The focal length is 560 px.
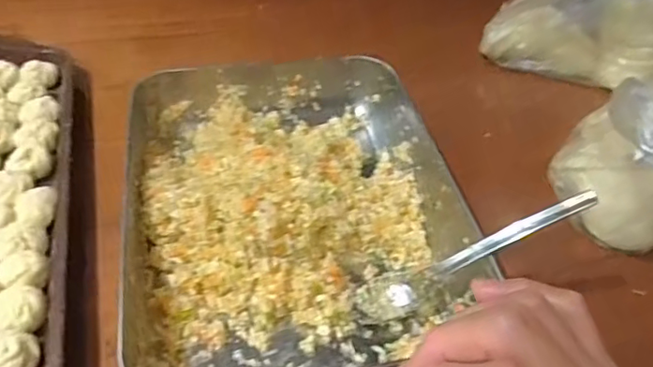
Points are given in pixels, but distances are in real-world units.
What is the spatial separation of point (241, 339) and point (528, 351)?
0.168 meters

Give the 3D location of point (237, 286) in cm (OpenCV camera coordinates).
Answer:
(-5.0, 5.8, 31.8)

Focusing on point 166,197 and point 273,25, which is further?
point 273,25

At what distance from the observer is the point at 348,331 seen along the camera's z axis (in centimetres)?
32.2

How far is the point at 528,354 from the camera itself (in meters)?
0.198

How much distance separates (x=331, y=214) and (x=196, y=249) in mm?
83

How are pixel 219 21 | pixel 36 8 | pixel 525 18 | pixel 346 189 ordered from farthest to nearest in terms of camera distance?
pixel 219 21 → pixel 36 8 → pixel 525 18 → pixel 346 189

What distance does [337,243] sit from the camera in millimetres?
343

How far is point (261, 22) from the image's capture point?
75.8 cm

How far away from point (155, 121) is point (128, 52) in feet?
1.231

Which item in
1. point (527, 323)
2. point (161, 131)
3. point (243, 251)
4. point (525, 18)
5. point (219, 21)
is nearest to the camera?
point (527, 323)

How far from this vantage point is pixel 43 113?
1.370ft

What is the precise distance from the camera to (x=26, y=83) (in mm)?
445

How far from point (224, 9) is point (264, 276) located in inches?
20.61

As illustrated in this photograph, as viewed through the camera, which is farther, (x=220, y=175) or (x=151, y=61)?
(x=151, y=61)

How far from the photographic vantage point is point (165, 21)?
2.435ft

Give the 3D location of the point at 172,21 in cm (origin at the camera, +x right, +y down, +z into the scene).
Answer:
(-20.4, -21.6, 74.5)

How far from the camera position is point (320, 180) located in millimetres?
350

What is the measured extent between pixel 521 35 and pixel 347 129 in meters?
0.187

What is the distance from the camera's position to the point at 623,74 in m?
0.488

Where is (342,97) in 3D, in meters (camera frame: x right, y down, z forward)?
(0.013, -0.070, 0.459)

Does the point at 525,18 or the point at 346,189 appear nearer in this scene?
the point at 346,189

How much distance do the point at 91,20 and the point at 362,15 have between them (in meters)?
0.355
